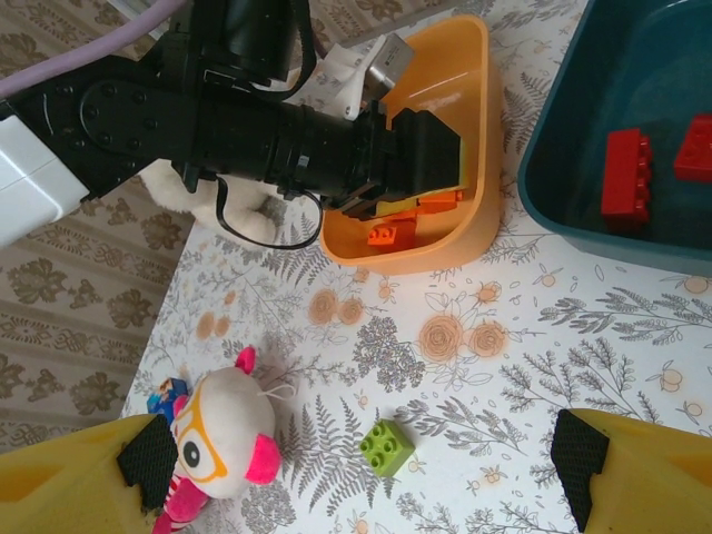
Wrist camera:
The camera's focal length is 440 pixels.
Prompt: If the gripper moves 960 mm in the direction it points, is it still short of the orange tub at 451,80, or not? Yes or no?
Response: No

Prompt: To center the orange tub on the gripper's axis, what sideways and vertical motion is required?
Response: Right 99 mm / up 57 mm

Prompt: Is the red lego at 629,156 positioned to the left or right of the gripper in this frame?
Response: Right

